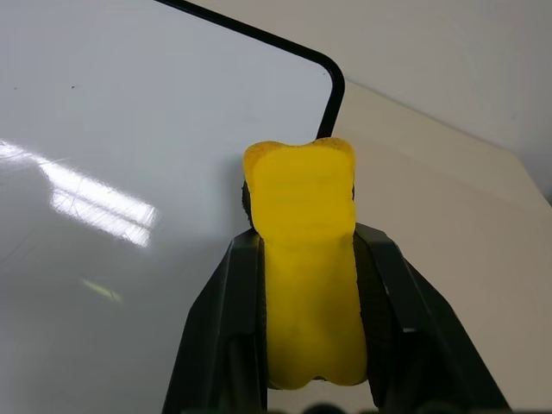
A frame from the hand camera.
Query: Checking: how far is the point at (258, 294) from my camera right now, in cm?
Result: approximately 6.7 centimeters
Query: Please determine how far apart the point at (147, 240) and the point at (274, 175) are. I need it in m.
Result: approximately 0.044 meters
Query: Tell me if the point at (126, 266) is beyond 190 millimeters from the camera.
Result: no
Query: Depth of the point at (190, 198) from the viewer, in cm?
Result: approximately 10.9 centimeters
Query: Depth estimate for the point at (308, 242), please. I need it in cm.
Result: approximately 8.5 centimeters
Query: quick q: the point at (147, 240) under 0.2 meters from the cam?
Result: yes
